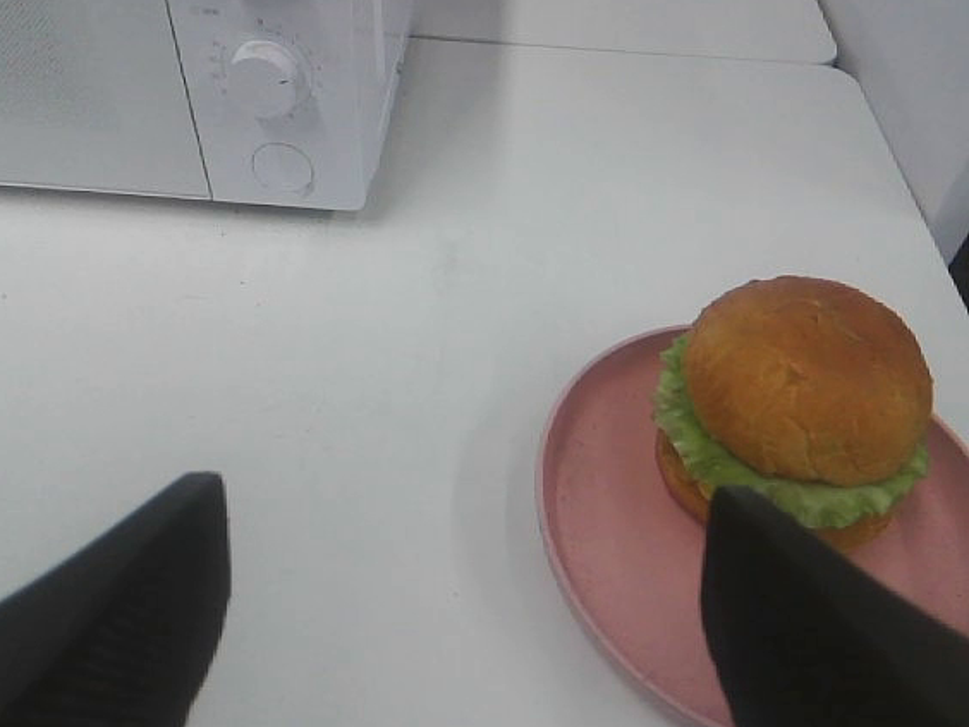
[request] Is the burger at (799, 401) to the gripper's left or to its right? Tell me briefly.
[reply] It's right for the burger at (799, 401).
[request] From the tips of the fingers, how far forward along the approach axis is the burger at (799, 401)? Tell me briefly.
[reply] 19.4 cm ahead.
